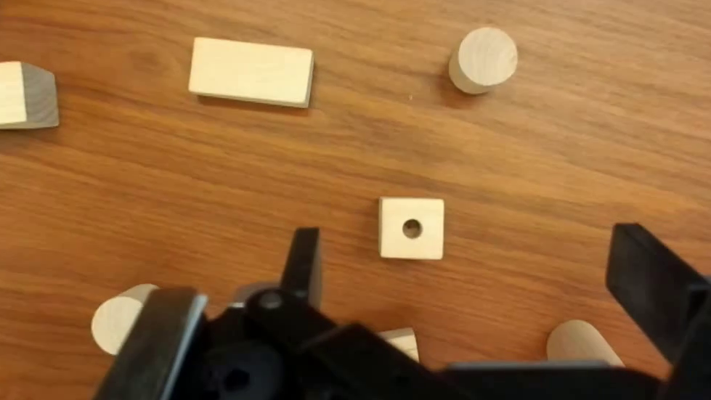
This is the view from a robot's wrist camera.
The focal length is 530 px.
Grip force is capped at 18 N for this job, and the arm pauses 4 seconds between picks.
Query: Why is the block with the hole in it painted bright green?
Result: It isn't green; it's pale, plain wood.
Query: How much distance lies between pixel (468, 55) and pixel (92, 236), point to point? I need it in cm. No need to be exact.
Result: Going straight from pixel (468, 55) to pixel (92, 236) covers 22cm.
Query: Give the range difference of pixel (468, 259) relative to pixel (364, 350). I need it in cm. No need to be exact.
Result: Subtracting the depth of pixel (364, 350) from that of pixel (468, 259) gives 20cm.
Query: Compute the depth of the cube at pixel (410, 249) in camera coordinates. I need it in cm. No need to be exact.
Result: The depth of the cube at pixel (410, 249) is 25cm.
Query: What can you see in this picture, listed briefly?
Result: Wooden blocks, wooden cylinders, black gripper parts, a wood-grain surface.
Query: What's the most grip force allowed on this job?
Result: 18 N
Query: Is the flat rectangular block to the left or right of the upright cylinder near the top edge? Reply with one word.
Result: Left
